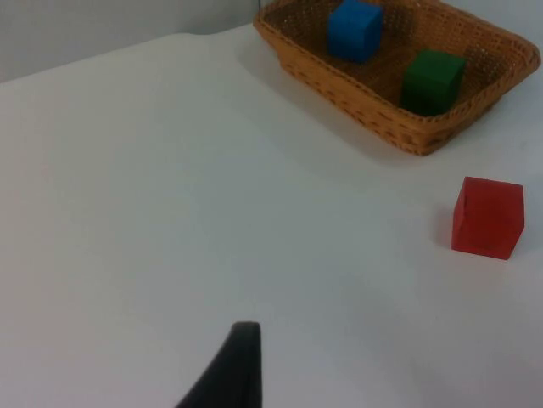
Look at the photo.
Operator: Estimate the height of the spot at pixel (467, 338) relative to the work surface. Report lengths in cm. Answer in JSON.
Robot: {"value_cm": 0.0}
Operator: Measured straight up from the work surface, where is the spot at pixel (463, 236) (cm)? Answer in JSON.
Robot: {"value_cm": 2.0}
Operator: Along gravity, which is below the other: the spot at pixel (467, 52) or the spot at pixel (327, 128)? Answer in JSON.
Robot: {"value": "spot at pixel (327, 128)"}
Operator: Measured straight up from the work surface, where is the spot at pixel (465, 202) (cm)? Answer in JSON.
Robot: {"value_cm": 4.5}
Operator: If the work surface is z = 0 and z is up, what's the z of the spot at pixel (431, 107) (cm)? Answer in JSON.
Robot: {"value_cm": 2.9}
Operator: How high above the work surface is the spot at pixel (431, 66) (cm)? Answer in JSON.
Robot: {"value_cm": 6.3}
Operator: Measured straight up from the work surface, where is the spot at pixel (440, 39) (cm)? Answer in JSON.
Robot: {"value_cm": 3.5}
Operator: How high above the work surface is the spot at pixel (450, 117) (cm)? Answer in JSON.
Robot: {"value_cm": 6.6}
